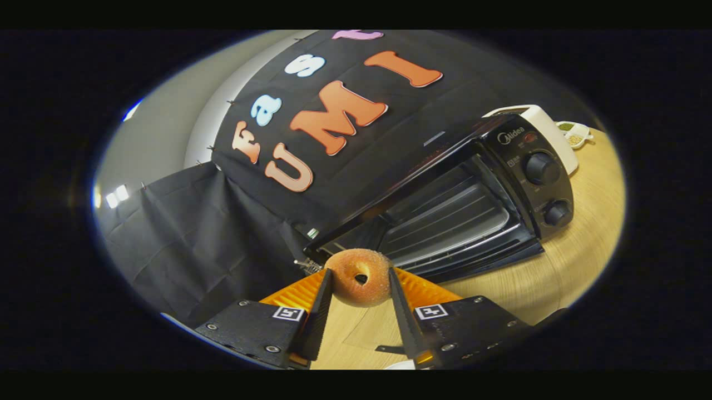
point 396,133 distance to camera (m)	0.688
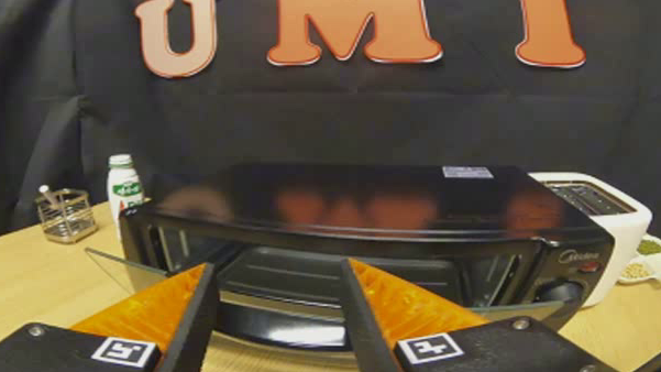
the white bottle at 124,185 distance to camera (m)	0.549
